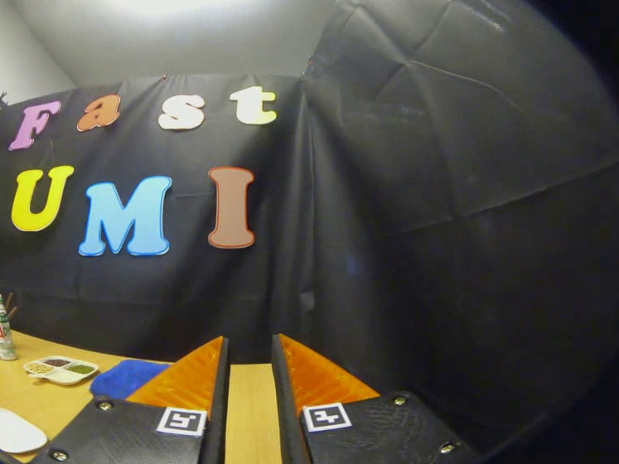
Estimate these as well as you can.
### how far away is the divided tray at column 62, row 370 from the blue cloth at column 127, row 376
20.8cm or so.

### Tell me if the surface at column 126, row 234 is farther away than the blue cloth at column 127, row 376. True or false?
True

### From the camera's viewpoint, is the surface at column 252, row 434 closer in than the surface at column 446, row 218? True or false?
True

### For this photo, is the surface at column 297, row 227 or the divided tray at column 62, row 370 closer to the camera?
The divided tray at column 62, row 370 sits closer.

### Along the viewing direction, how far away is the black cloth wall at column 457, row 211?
I'd estimate 43.3cm.

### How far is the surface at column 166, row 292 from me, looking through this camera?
Close to 70.7cm.

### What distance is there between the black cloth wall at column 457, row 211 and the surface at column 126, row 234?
Straight line: 88.7cm.

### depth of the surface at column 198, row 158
Somewhere near 87.1cm.

